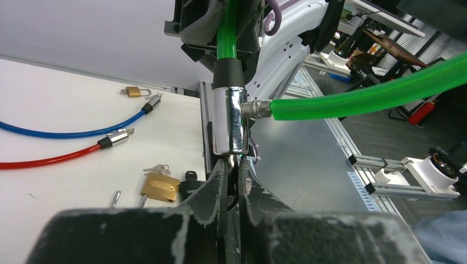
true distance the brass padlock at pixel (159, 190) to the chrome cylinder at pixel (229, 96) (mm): 392
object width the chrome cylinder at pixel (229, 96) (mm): 20
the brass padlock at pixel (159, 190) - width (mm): 68
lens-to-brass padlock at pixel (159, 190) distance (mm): 473
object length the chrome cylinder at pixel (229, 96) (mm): 38
